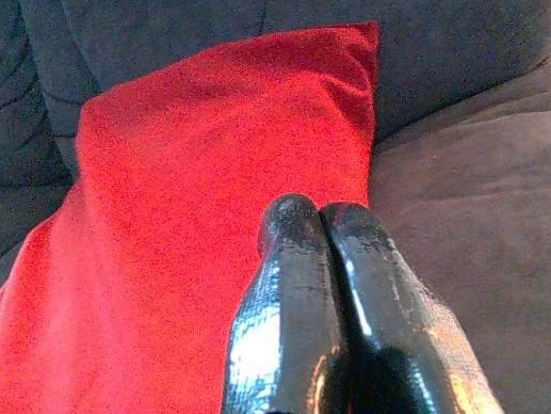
Is the surface at (200, 345) or is the surface at (21, 352) the farther one from the camera? Reply in plain English.
Answer: I'd go with the surface at (21, 352).
Is the surface at (358, 0) or is the pillow at (176, 248) the farther one from the camera? Reply in plain English.
Answer: I'd go with the surface at (358, 0).
Is the surface at (501, 287) or is the surface at (158, 116) the farther one from the camera? Reply in plain English.
Answer: I'd go with the surface at (158, 116).
Is the surface at (406, 116) or is the surface at (491, 307) the farther one from the camera? Reply in plain English.
Answer: I'd go with the surface at (406, 116).
Please determine how far apart the surface at (358, 0) and the pillow at (176, 248) are. No need to be exact. Reply in plain English.
Answer: approx 11 inches
Estimate how far the surface at (406, 116) lies from the surface at (491, 307) in the physical scene. No need to be exact. Reply in plain English.
Answer: approx 10 inches
